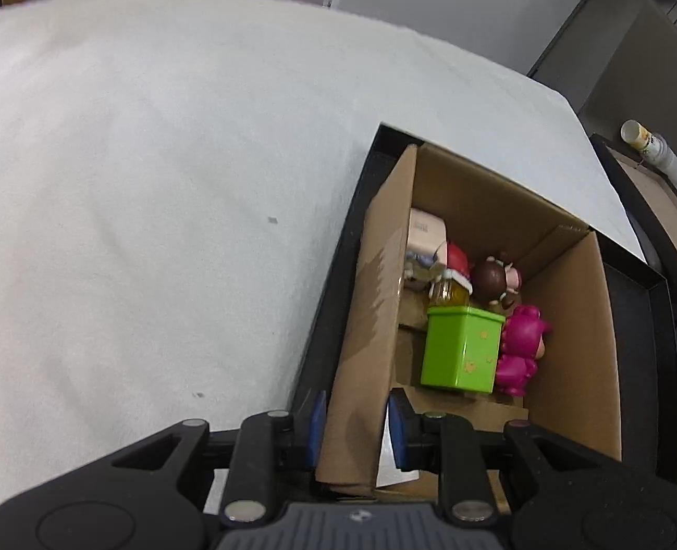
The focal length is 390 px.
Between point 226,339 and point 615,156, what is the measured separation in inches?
32.44

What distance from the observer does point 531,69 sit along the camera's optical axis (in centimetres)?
142.7

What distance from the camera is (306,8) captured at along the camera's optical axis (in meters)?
0.518

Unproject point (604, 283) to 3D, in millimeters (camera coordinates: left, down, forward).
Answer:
(-177, 2, 215)

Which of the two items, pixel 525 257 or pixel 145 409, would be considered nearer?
pixel 145 409

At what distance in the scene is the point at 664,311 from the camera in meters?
0.348

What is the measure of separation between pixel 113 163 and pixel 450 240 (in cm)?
27.6

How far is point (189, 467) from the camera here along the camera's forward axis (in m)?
0.072

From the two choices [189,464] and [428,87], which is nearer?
[189,464]

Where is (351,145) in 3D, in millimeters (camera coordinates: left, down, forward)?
(-11, -123, 353)

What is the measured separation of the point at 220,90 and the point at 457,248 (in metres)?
0.280

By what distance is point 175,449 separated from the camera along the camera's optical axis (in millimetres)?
77

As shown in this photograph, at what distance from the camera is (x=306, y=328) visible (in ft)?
0.804

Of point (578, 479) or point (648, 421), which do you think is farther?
point (648, 421)

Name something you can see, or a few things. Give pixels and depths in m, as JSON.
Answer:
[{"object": "pale box", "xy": [424, 230], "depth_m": 0.248}, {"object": "brown cardboard box", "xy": [573, 332], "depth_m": 0.229}, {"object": "brown-haired doll", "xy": [492, 277], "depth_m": 0.269}, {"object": "black tray", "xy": [640, 332], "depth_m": 0.346}, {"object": "paper cup", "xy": [640, 139], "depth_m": 0.638}, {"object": "green tin", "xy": [460, 348], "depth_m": 0.212}]

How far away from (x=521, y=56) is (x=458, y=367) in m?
1.725

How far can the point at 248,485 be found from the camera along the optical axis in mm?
65

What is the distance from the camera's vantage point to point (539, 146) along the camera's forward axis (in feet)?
1.569
